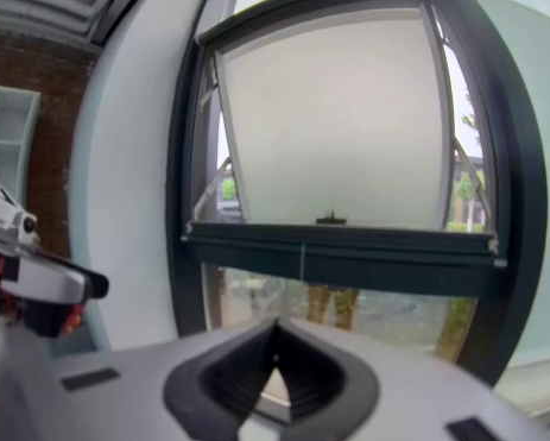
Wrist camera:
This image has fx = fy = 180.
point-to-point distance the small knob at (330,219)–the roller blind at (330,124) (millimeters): 340
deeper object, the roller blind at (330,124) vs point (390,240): roller blind at (330,124)
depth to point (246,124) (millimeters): 694
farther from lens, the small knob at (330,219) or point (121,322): small knob at (330,219)
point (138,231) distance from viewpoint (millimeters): 463
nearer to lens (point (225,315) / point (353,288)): point (353,288)
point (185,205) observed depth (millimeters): 547
